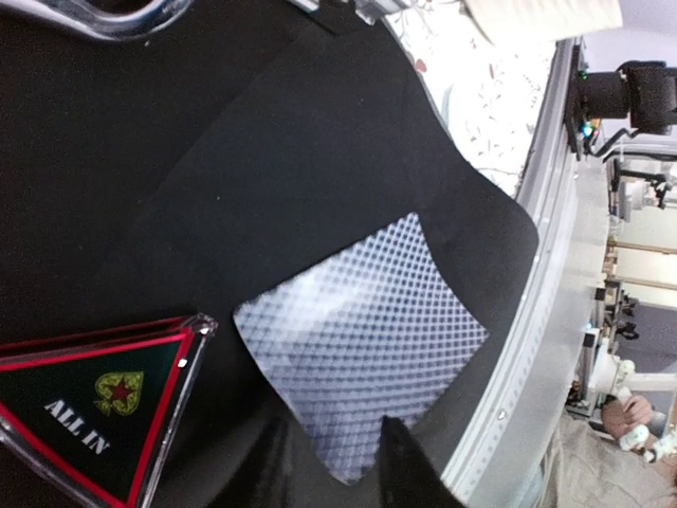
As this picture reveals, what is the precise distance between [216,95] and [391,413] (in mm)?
118

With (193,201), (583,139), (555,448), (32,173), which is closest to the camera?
(32,173)

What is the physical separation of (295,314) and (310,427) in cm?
3.8

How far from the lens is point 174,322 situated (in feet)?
0.268

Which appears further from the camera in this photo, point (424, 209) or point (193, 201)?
point (424, 209)

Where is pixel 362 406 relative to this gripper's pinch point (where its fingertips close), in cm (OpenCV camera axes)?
(0.9, 0.2, 2.2)

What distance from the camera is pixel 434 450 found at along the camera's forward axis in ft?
0.460

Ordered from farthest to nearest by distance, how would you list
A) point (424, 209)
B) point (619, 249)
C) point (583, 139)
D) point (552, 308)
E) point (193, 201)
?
point (619, 249)
point (583, 139)
point (552, 308)
point (424, 209)
point (193, 201)

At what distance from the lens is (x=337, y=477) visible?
114 mm

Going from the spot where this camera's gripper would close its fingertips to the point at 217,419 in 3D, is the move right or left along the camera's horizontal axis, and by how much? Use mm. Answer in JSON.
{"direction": "left", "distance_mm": 34}

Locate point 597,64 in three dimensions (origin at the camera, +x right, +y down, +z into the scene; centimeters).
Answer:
(47.9, -34.0, 48.0)

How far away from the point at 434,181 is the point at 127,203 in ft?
0.389

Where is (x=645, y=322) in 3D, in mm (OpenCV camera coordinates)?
(2993, 700, 2541)

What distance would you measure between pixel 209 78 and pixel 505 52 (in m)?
0.213

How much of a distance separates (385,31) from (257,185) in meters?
0.082

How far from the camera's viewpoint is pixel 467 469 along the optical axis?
23.1 centimetres

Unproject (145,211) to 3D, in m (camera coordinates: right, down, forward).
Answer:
(-0.044, -0.009, 0.075)

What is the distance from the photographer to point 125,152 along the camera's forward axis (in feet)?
0.230

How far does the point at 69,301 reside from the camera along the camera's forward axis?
0.064m

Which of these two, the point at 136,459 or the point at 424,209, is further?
the point at 424,209

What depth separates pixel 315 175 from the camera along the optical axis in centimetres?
10.7

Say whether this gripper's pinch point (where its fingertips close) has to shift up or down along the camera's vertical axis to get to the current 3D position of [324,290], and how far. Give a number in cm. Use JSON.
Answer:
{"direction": "up", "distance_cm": 3.9}

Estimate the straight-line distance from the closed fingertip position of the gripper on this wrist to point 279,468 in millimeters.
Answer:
20

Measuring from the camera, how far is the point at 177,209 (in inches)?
3.16

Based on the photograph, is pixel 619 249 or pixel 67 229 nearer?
pixel 67 229

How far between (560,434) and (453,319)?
3.097 feet

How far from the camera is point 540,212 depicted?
0.262 m
